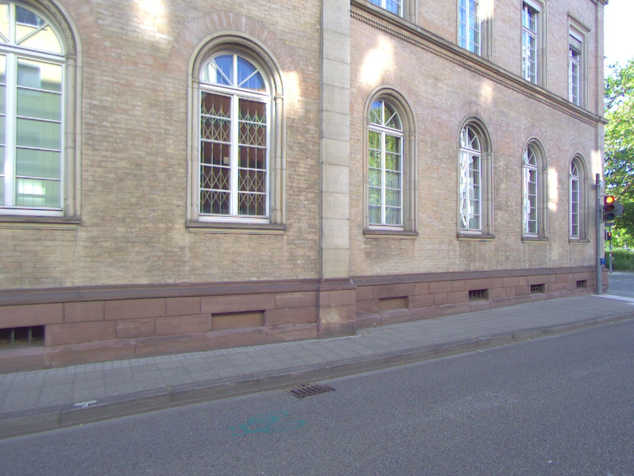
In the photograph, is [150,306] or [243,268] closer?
[150,306]

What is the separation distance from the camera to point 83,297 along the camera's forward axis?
527 centimetres

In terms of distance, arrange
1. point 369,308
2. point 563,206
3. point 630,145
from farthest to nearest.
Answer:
1. point 630,145
2. point 563,206
3. point 369,308

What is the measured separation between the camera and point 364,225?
7.94 meters

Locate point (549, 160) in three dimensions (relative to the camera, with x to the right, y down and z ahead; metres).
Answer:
(7.20, -2.30, 12.59)

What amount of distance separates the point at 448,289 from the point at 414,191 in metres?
2.31

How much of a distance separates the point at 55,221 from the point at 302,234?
11.4ft

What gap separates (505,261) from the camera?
11.0 metres

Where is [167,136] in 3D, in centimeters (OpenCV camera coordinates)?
(-211, -137, 583)

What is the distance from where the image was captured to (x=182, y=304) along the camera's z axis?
5.85 meters

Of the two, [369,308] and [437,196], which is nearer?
[369,308]

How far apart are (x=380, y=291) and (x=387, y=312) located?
429 millimetres

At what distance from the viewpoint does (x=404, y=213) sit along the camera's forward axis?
344 inches

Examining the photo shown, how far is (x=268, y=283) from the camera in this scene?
258 inches

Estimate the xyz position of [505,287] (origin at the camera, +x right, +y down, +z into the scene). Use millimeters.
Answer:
(4971, 1247, 10726)

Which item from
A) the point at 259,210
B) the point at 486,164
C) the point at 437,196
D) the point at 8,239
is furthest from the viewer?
the point at 486,164

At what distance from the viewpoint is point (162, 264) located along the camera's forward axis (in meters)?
5.83

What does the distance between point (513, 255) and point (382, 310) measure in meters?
5.35

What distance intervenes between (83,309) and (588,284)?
15.0 m

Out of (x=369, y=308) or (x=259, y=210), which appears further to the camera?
(x=369, y=308)

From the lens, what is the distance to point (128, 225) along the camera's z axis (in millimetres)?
5623

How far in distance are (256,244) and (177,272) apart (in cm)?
124

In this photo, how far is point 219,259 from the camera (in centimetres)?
621
